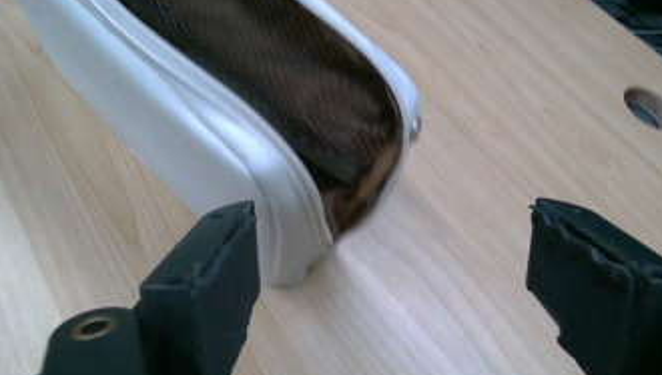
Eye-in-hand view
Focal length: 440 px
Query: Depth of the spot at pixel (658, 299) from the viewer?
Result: About 61 mm.
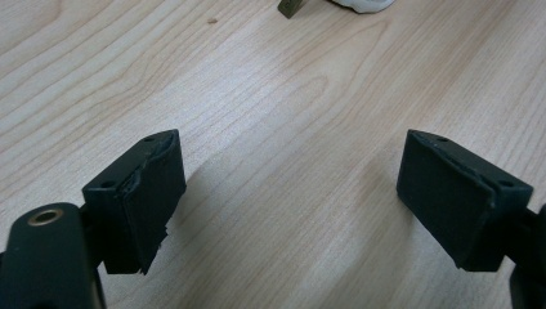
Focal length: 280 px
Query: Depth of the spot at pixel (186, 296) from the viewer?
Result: About 88 mm.
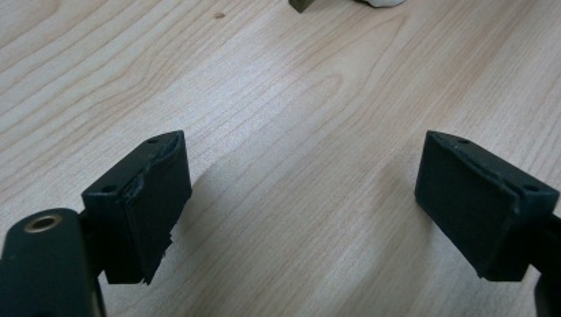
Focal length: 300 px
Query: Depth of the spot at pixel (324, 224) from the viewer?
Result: About 99 mm.
